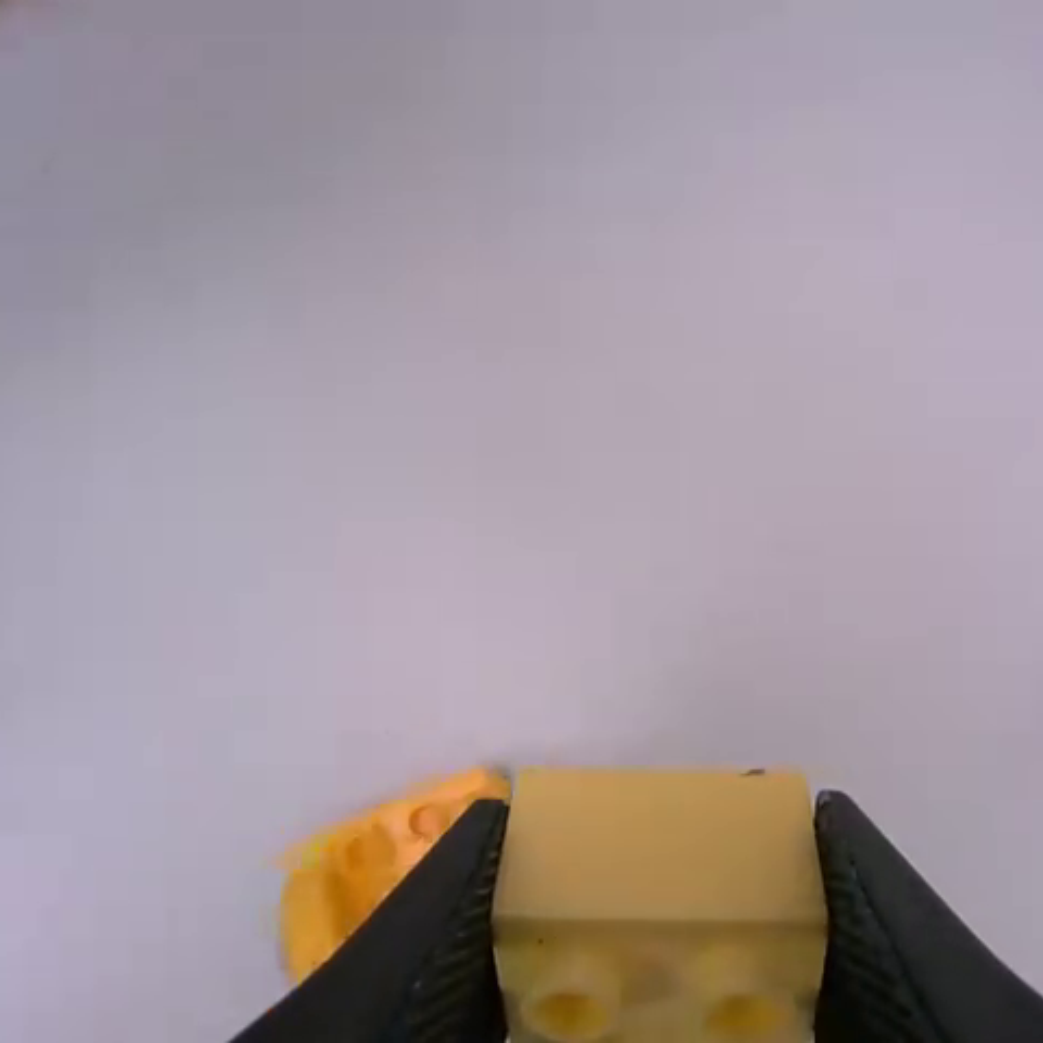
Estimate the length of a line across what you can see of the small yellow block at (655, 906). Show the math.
True size ≈ 3.1 cm
Opposite edges: (494, 906), (824, 906)
Size in the image = 824 − 494 = 330 px
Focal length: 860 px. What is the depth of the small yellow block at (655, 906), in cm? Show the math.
Depth = focal length × true size / size in the image = 860 × 3.1 / 330 = 8.1 cm
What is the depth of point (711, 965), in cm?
8.0
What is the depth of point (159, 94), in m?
0.264
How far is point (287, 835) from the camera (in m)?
0.215
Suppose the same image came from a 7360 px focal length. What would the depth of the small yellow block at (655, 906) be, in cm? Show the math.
Depth = focal length × true size / size in the image = 7360 × 3.1 / 330 = 69.1 cm
